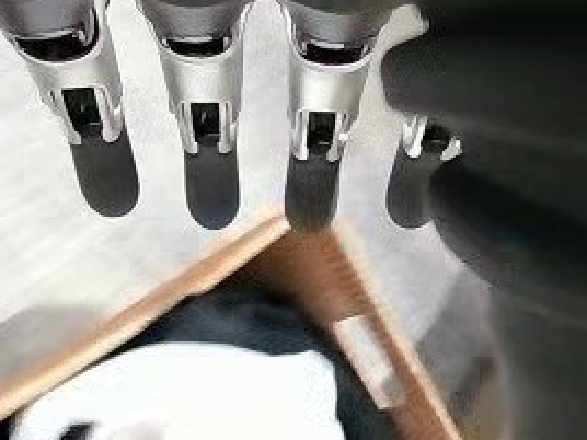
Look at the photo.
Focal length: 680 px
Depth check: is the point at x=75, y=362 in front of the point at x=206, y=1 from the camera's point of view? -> no
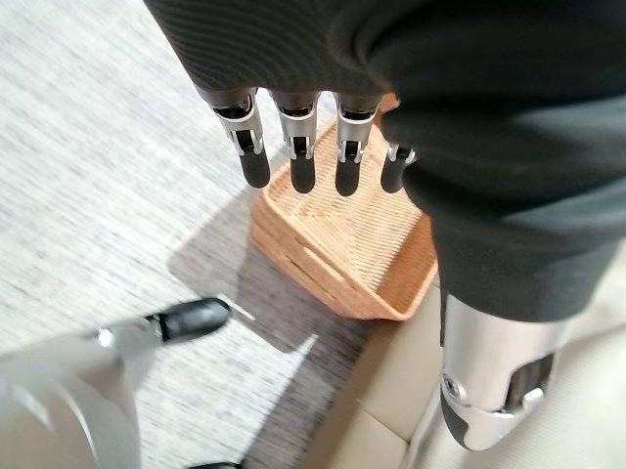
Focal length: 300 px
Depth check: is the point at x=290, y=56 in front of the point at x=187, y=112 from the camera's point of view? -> yes
